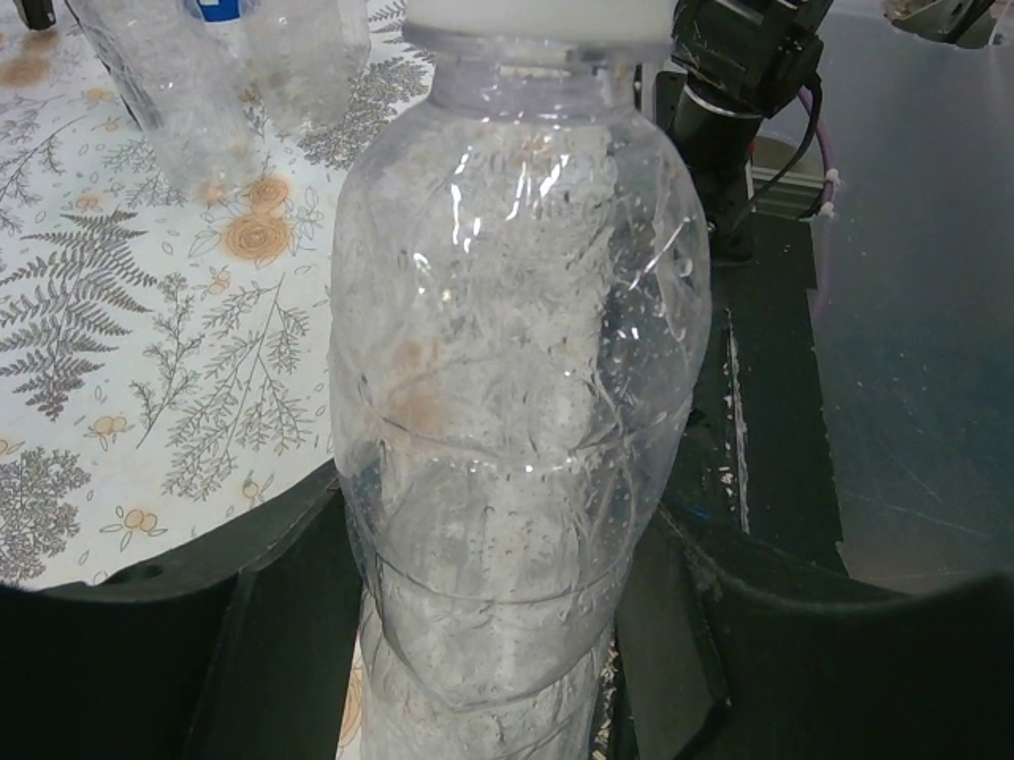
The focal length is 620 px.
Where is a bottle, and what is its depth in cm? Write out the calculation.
Location: (308, 51)
Endpoints: (254, 68), (360, 68)
Size in the image = 360 - 254 = 106 px
Actual size ≈ 8.3 cm
Depth = focal length * actual size / size in the image = 620 * 8.3 / 106 = 48.5 cm
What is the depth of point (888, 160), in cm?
50.5
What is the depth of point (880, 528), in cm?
34.5
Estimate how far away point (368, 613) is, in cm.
11.2
